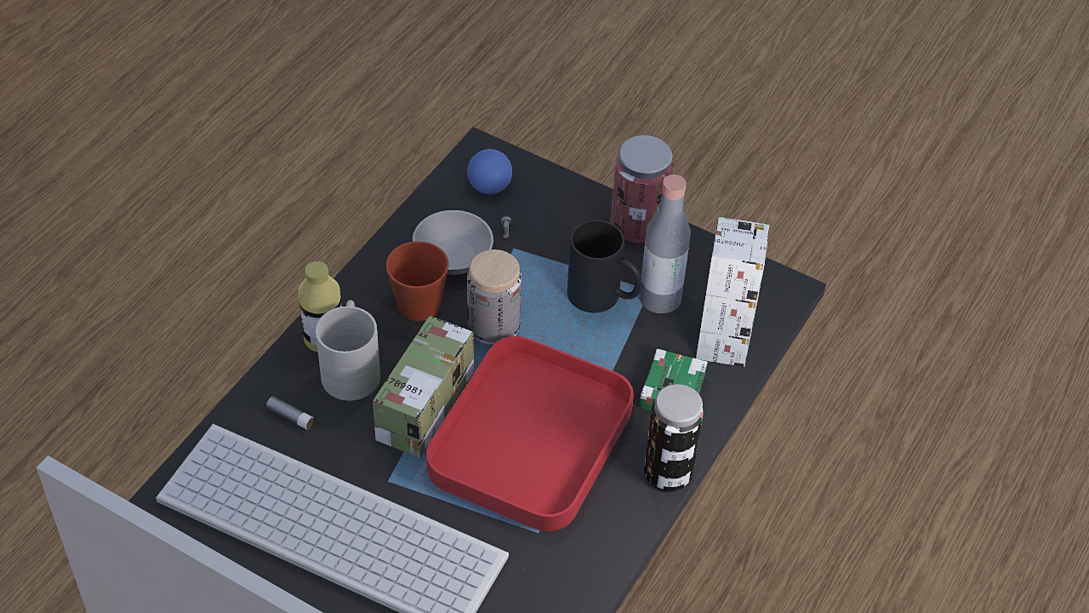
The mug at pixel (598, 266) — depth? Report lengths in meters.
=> about 2.28 m
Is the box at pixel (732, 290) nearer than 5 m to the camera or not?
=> yes
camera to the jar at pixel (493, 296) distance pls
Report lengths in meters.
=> about 2.23 m
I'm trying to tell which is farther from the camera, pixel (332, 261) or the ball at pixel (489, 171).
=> pixel (332, 261)
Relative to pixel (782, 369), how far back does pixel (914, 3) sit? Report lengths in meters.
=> about 0.72 m
